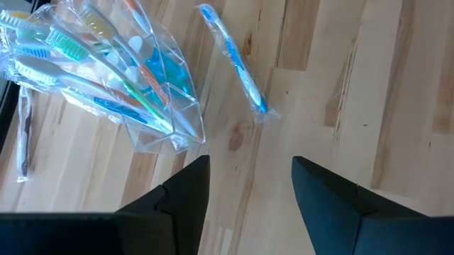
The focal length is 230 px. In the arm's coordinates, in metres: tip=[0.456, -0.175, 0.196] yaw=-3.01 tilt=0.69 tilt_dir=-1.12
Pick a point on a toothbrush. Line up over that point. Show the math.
Toothbrush: pixel (213, 21)
Where the gripper would land: (274, 187)
Offset right in the picture ≈ -0.069 m
Offset up in the picture ≈ 0.232 m
Picture right, in the arm's axes = (cos(yaw), sin(yaw)) = (cos(-3.01), sin(-3.01)) = (-0.991, -0.131)
Picture up, in the arm's axes = (-sin(yaw), cos(yaw)) = (0.131, -0.991)
Move = offset right * picture right + offset up * picture up = -0.069 * (-0.991, -0.131) + 0.232 * (0.131, -0.991) = (0.099, -0.221) m
Goal = tip + move = (0.456, -0.175) + (0.099, -0.221) = (0.555, -0.396) m
Distance to move = sqrt(0.099^2 + (-0.221)^2) = 0.242 m
Lined up before the move (within 0.02 m)? 0.242 >= 0.02, so no
